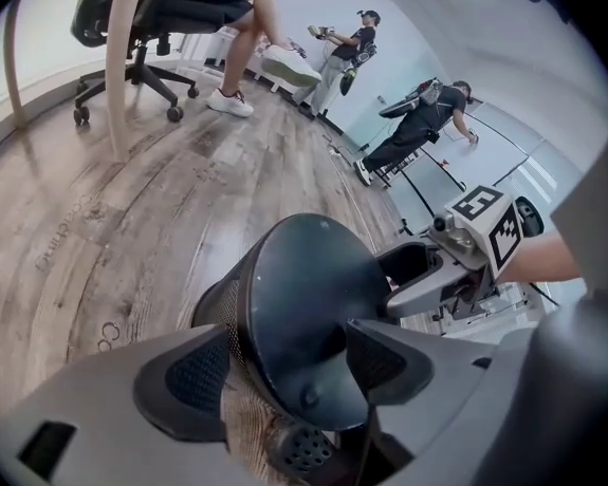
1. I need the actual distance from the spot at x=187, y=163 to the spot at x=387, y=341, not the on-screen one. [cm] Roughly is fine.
They're about 61 cm apart.
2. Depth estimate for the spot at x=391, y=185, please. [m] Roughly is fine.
2.53 m, roughly.
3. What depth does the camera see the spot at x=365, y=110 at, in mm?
Its depth is about 2422 mm.
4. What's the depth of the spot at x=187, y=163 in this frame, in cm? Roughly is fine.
Looks like 40 cm.
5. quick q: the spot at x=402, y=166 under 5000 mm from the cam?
yes
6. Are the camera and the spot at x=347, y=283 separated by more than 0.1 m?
yes
